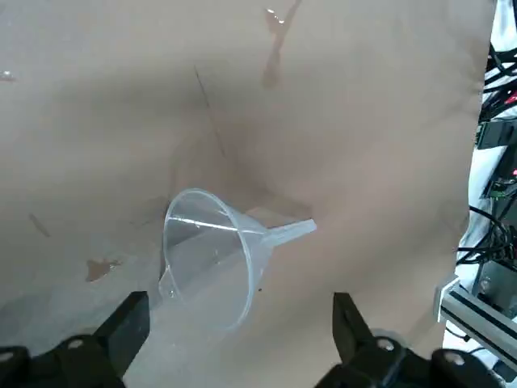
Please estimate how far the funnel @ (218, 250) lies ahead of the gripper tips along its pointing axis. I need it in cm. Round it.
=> 10 centimetres.
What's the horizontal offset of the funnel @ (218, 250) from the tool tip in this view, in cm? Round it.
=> Left: 3 centimetres.
